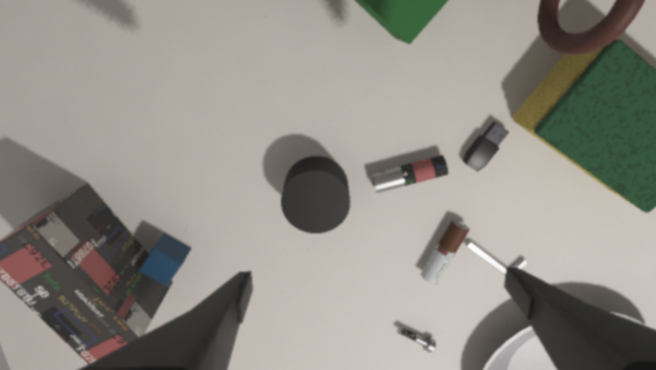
Query: From the camera, how far is the USB stick @ (x=485, y=146), in cm? Round it.
Result: Depth: 27 cm.
Query: Who's closer to the camera, the hex key @ (x=493, y=259) or the surface at (x=217, y=100)?
Result: That would be the surface at (x=217, y=100).
Query: distance the cylinder @ (x=316, y=195) and the hex key @ (x=493, y=259)
(in cm) Round it.
Result: Straight line: 15 cm.
Query: please estimate depth for the sponge @ (x=621, y=123)
(in cm) Round it.
Result: That's 23 cm.
Query: How far is the sponge @ (x=621, y=123) to the battery @ (x=409, y=173), in cm? Round it.
Result: 12 cm
Query: distance from camera to the surface at (x=65, y=53), in cm? Round it.
Result: 25 cm from the camera.
